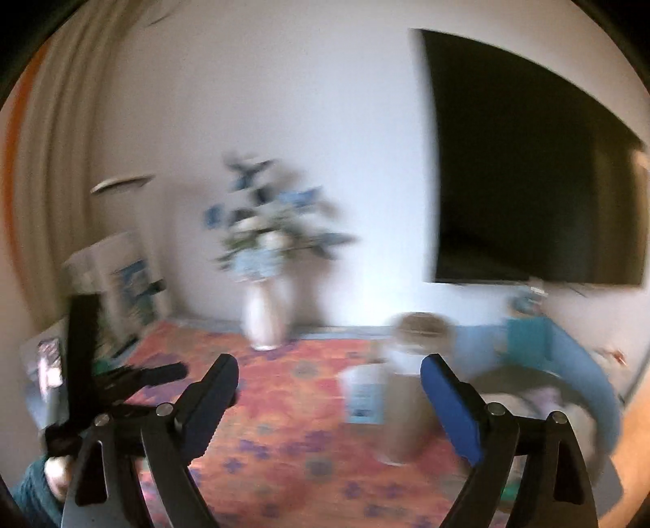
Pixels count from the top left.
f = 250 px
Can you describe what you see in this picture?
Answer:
A blurry indoor view past dark gripper jaws shows a patterned reddish surface holding a vase of flowers and some containers, with a large dark screen on the white wall.
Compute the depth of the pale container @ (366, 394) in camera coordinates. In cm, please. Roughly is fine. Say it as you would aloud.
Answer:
thirty-three centimetres
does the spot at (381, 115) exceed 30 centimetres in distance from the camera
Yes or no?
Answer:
yes
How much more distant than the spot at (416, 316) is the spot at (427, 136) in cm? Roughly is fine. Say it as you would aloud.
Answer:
twenty-four centimetres
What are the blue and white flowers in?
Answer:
A white vase.
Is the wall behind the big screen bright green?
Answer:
No, the wall is white.
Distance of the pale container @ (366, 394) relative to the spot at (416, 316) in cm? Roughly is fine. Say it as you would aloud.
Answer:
seventeen centimetres
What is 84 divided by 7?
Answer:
12.
